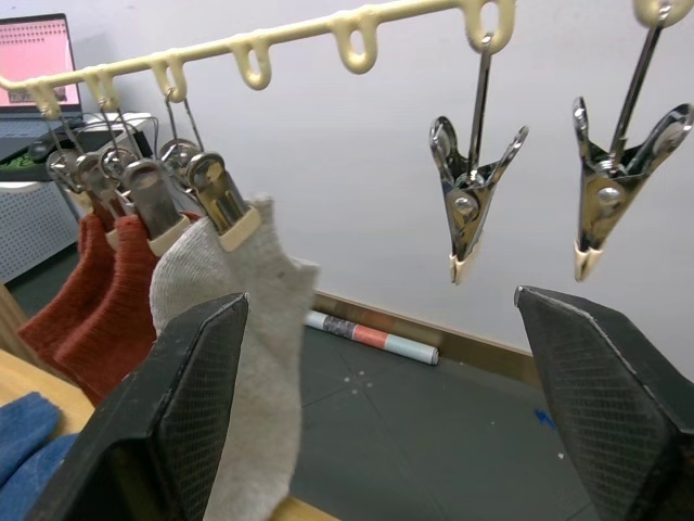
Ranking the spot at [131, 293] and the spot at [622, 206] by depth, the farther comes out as the spot at [131, 293].
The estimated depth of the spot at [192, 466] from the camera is 0.07m.
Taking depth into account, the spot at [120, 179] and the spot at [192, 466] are 0.15m apart.
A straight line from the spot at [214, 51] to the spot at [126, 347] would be 0.14m long.
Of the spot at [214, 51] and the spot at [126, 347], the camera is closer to the spot at [214, 51].
